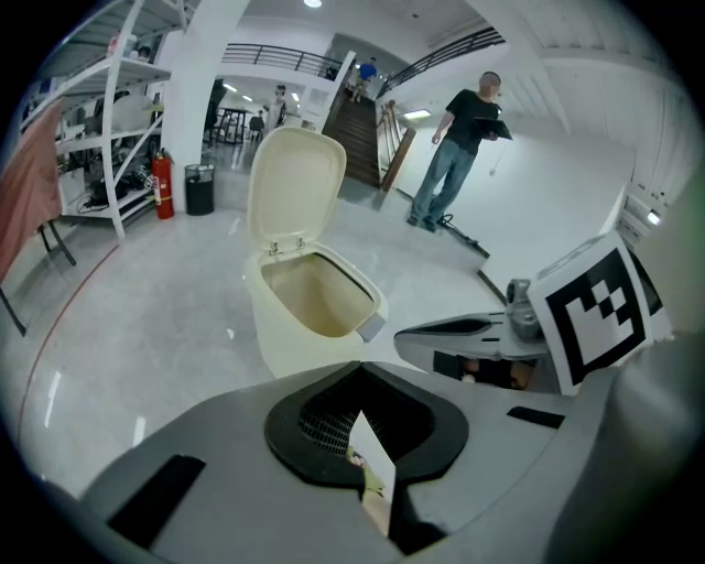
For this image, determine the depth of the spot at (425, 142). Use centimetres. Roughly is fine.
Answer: 360
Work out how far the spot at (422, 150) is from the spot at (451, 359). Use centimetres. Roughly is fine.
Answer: 544
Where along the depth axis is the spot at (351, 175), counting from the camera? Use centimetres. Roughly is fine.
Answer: 273
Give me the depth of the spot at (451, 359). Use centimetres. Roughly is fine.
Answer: 10
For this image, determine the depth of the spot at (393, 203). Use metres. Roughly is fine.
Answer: 2.18
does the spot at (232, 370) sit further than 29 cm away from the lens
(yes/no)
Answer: Yes.
